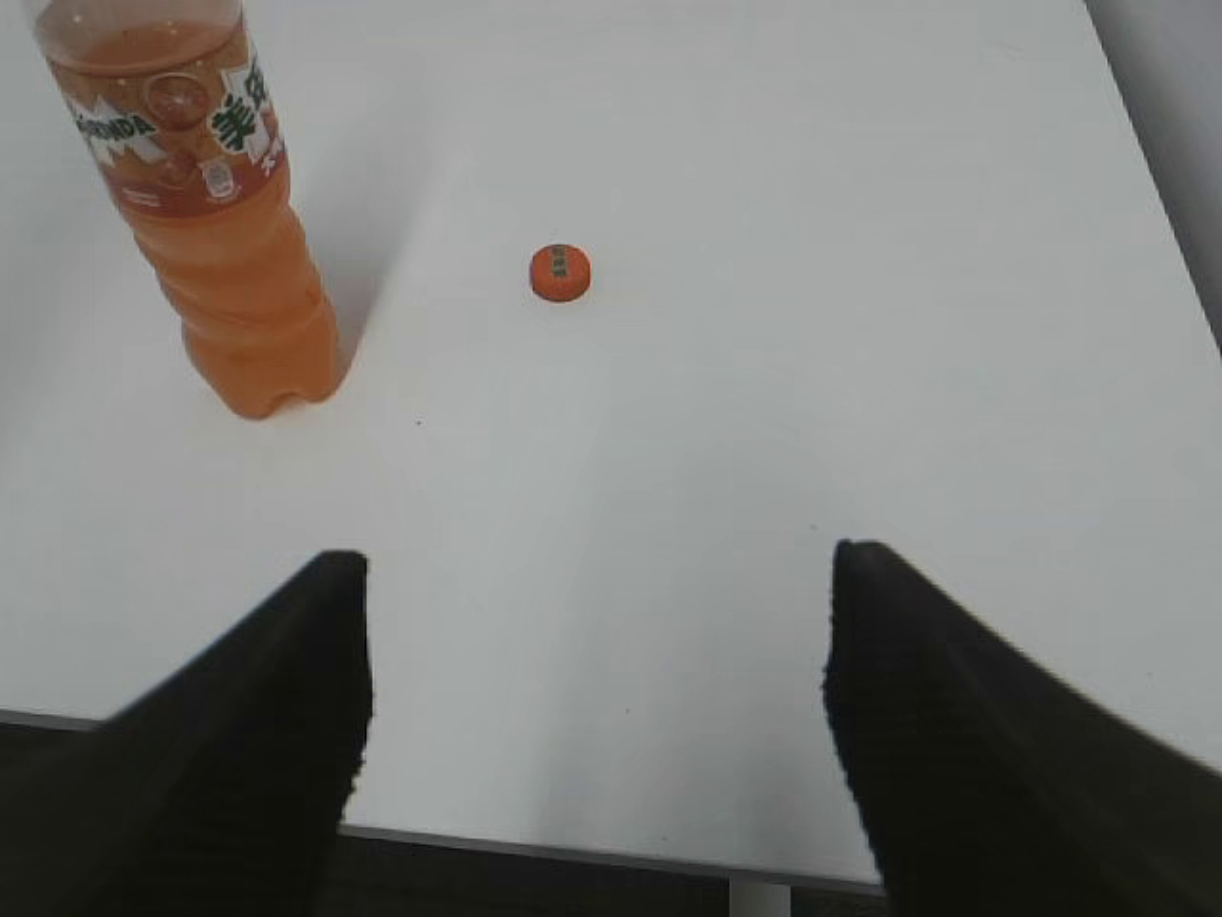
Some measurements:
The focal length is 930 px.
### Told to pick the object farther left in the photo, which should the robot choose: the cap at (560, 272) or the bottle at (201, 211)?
the bottle

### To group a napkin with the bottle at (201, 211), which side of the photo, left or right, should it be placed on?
left

